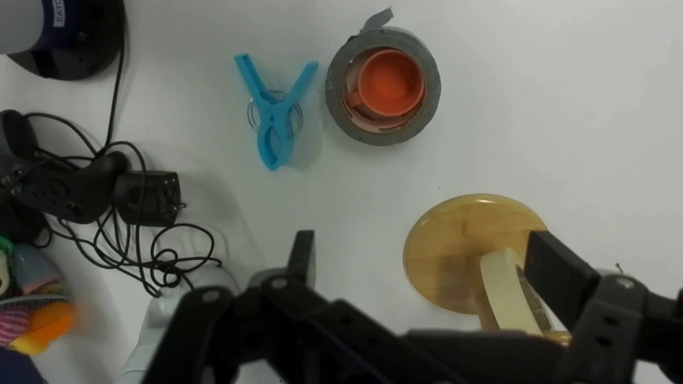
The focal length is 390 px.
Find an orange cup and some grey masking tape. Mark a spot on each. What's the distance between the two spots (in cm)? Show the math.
Orange cup: pixel (390, 92), depth ≈ 38.2 cm
Grey masking tape: pixel (385, 36), depth ≈ 32.1 cm
Gap in the image plane ≈ 3.2 cm
Depth gap = 38.2 - 32.1 = 6.1 cm
Total distance = √(gap in the image plane² + depth gap²) = √(3.2² + 6.1²) = 6.9 cm
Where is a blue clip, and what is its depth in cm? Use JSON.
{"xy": [274, 108], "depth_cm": 39.3}
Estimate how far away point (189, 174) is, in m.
0.47
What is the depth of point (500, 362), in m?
0.09
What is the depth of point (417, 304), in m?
0.51
